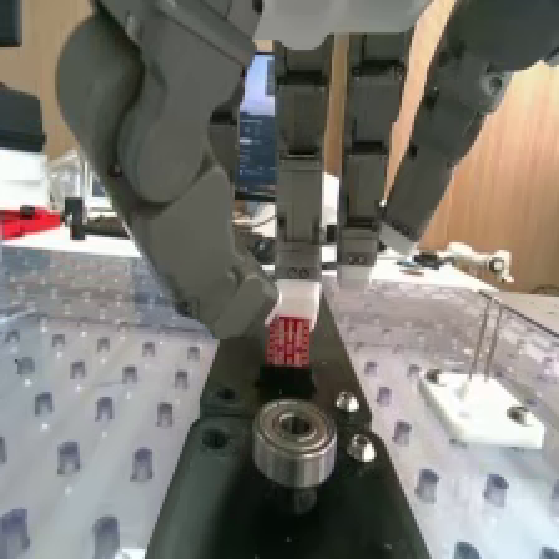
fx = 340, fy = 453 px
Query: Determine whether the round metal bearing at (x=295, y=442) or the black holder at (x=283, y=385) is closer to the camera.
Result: The round metal bearing
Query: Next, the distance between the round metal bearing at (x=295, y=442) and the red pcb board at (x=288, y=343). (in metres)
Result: 0.064 metres
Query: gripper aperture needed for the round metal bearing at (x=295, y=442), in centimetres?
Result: 2.2 centimetres
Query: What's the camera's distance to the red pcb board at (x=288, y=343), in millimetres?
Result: 155 millimetres
